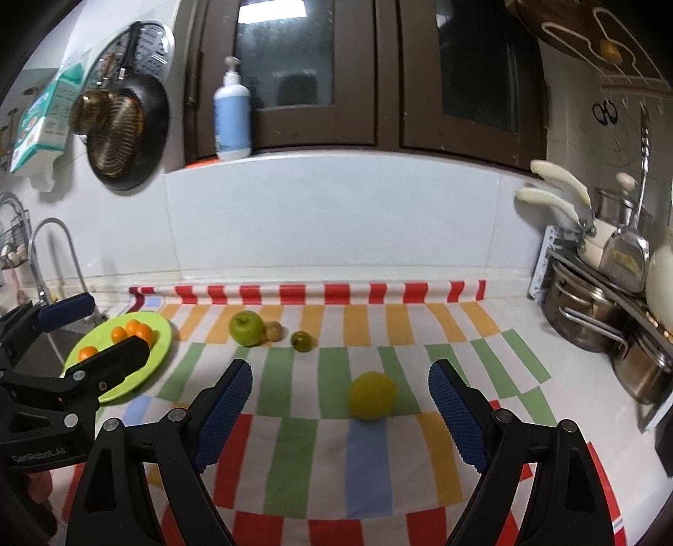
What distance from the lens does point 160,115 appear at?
27.1cm

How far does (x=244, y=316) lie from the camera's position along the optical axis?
1.090ft

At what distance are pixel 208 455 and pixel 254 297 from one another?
0.39 metres

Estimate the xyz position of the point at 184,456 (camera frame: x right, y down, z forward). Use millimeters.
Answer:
(-43, 46, 50)

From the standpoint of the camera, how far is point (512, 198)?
37.9 centimetres

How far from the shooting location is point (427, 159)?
355 millimetres

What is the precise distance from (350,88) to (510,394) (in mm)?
525

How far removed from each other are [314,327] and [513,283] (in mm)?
403

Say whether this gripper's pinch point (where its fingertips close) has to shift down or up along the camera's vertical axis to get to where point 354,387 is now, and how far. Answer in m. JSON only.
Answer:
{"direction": "down", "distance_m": 0.059}

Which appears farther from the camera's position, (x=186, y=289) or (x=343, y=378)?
(x=186, y=289)

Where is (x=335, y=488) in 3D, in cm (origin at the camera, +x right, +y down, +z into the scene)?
(-0.4, 17.1, 17.5)

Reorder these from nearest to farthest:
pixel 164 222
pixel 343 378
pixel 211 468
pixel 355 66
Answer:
pixel 211 468
pixel 343 378
pixel 355 66
pixel 164 222

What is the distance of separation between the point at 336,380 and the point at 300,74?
49.8 centimetres

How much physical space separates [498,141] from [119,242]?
0.80 meters

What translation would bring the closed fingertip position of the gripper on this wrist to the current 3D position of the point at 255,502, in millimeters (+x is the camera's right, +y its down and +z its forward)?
(-73, 144, 27)

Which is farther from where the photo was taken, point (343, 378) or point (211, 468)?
point (343, 378)

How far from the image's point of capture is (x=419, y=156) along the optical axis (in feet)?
1.25

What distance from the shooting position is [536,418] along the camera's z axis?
20.8cm

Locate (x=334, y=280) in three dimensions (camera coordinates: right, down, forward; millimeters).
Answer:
(-10, -15, 435)

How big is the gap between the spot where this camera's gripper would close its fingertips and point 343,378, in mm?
180

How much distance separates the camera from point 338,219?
1.308 ft

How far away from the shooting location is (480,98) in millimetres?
347

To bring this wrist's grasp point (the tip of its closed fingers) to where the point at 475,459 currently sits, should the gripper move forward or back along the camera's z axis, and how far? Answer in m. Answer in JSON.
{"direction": "back", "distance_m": 0.068}

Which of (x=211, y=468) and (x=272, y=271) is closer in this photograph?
(x=211, y=468)

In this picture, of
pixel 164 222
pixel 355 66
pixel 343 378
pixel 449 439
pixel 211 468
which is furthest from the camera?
pixel 164 222

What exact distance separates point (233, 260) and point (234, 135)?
0.21 m

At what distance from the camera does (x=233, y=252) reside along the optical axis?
16.48 inches
